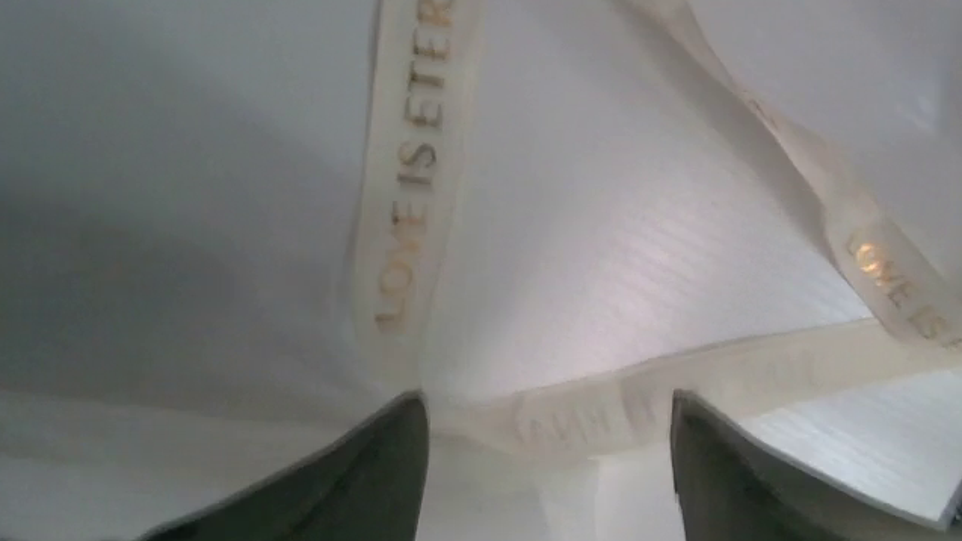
In gripper-forward terms, how far away is the ribbon at (410,186) from the tips?
around 5.7 centimetres

In which lateral direction, left or right, does the ribbon at (410,186) sit relative to the gripper?
left

